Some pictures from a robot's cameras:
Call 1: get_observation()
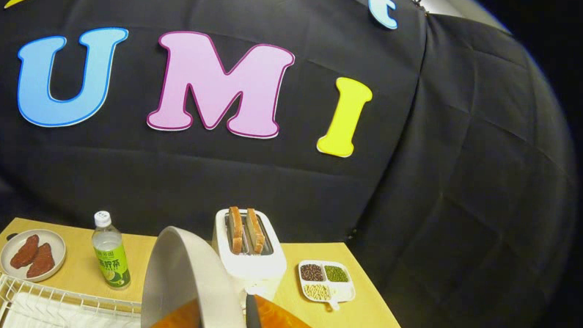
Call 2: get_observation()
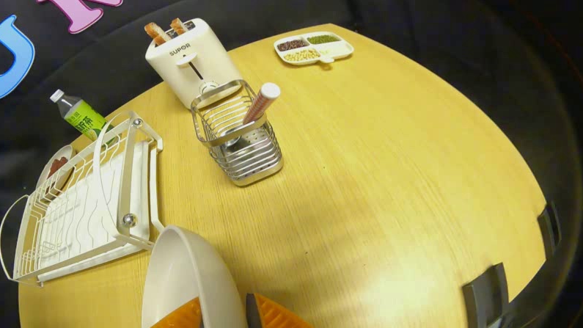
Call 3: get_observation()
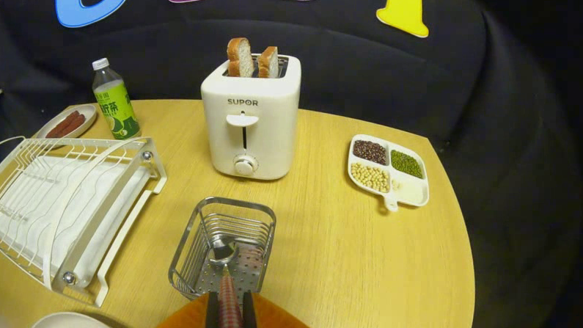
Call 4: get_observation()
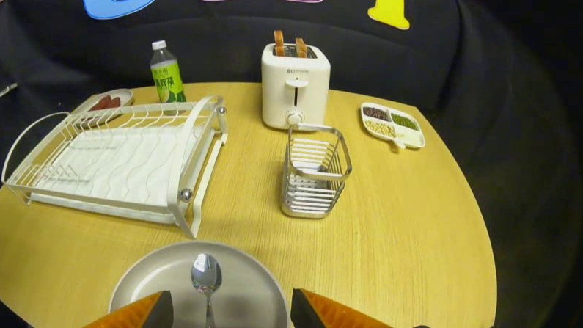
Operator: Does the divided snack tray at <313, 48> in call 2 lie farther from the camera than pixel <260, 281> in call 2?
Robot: Yes.
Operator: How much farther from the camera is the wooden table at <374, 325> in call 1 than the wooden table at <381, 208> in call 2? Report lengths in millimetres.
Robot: 190 mm.
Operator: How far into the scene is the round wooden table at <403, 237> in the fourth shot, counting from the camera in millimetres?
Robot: 306 mm.
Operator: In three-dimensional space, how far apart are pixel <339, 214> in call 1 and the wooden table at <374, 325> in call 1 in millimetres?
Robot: 527 mm.
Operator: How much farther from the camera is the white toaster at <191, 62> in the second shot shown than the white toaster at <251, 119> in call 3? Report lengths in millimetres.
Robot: 53 mm.
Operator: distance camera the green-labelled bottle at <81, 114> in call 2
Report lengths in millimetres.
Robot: 333 mm.
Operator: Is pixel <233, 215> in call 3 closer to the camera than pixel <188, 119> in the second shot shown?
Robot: Yes.
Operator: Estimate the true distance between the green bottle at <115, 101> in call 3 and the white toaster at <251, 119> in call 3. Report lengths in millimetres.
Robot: 265 mm.
